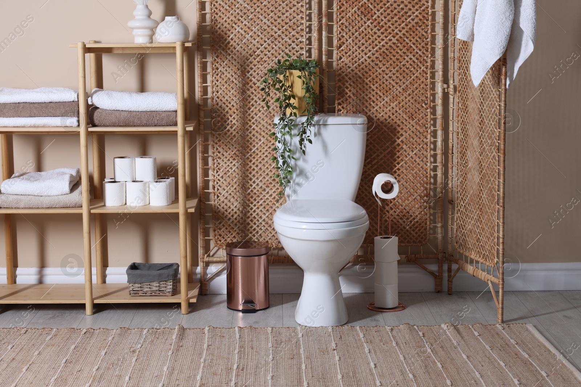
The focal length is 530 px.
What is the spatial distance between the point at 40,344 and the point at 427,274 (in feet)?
6.02

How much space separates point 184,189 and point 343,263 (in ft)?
2.52

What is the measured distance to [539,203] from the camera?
2699mm

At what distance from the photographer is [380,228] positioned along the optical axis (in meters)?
2.73

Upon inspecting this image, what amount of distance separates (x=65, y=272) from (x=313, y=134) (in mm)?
1461

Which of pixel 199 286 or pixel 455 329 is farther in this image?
pixel 199 286

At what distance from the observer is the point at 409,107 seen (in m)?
2.63

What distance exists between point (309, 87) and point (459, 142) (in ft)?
2.69

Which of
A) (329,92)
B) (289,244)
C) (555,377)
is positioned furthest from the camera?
(329,92)

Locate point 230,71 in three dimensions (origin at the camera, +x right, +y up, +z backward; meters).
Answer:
(-0.30, 0.60, -2.59)

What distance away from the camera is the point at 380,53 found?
259 centimetres

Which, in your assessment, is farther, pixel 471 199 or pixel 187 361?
pixel 471 199

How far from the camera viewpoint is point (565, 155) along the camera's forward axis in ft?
8.78

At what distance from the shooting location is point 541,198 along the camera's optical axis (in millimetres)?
2697

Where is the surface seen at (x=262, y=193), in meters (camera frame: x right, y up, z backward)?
(-0.14, 0.00, -2.67)

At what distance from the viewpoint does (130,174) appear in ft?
7.99

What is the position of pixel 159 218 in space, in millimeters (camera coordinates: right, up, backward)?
(-672, -128, -2699)

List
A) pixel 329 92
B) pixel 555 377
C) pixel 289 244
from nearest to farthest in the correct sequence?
pixel 555 377 < pixel 289 244 < pixel 329 92

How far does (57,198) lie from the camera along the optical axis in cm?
236

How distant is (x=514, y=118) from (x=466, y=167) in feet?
1.16

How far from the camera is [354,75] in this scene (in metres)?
2.60

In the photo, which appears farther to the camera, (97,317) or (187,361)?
(97,317)

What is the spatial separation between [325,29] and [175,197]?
1113mm
